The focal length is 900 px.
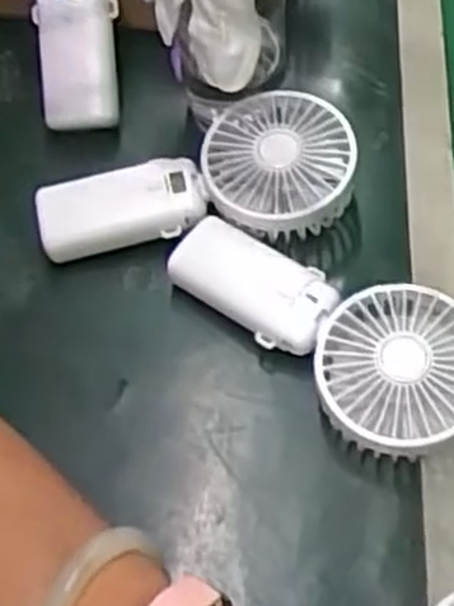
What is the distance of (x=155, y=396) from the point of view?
1.621ft

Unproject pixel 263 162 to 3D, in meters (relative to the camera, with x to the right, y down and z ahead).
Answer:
(0.021, -0.080, 0.512)

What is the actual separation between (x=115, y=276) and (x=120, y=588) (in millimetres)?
176

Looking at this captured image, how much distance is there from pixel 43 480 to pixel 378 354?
0.171m

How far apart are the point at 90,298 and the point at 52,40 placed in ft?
0.536

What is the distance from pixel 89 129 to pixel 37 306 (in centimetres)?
11.7

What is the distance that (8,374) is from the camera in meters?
0.508

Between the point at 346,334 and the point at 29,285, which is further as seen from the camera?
the point at 29,285

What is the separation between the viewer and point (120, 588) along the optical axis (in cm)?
41.7

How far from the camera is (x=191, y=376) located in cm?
49.4

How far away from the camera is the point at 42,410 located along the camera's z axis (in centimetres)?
50.0

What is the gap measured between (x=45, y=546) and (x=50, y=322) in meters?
0.146

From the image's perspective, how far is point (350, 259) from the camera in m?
0.557

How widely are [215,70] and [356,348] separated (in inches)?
6.69

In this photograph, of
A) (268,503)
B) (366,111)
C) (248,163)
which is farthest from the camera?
(366,111)

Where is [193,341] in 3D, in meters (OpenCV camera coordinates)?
(-0.018, 0.021, 0.501)

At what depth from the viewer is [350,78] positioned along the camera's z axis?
585 millimetres

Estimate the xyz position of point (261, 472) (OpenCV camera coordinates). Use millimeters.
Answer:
(18, 87, 469)

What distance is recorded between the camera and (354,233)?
1.834ft

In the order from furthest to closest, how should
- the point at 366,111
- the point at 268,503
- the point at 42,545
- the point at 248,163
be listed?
1. the point at 366,111
2. the point at 248,163
3. the point at 268,503
4. the point at 42,545

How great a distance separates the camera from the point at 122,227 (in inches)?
20.35

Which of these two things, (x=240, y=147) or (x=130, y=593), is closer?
(x=130, y=593)
